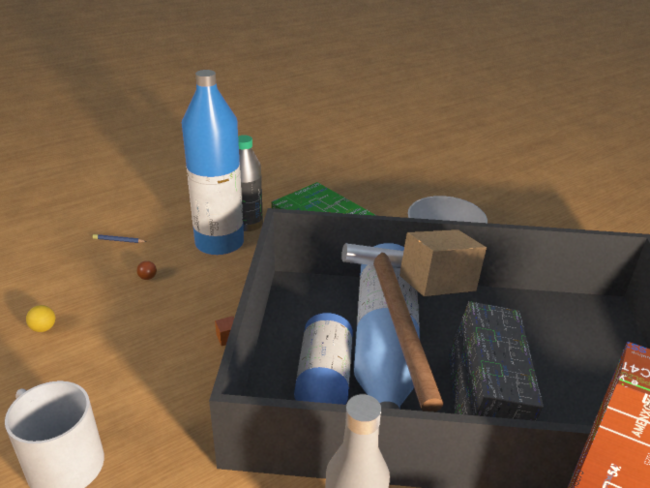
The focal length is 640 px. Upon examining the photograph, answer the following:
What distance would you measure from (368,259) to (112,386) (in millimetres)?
395

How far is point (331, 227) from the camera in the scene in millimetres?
1014

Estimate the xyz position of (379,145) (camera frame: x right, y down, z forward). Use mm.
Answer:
(127, -229, 1482)

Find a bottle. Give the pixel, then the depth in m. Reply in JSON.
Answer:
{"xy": [213, 168], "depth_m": 1.016}

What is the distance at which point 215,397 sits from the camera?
2.278 feet

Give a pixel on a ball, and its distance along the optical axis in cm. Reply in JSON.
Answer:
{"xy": [41, 319], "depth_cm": 91.9}

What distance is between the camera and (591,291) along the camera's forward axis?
1.043m

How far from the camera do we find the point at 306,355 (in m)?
0.831

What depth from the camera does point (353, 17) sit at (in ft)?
7.696

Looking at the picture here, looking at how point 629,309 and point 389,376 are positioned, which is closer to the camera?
point 389,376

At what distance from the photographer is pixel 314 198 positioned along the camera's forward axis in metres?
1.231

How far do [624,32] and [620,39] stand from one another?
94 mm

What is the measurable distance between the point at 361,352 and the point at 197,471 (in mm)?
246

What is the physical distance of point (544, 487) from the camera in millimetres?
725

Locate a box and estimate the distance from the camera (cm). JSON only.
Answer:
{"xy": [493, 365], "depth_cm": 76.0}

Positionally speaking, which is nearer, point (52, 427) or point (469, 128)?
point (52, 427)

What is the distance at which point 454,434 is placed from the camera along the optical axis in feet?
2.253

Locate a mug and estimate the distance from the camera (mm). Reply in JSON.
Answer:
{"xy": [49, 420], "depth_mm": 764}

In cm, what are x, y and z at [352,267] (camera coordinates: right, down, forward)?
(4.6, 3.9, 105.7)

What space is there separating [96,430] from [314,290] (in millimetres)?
412
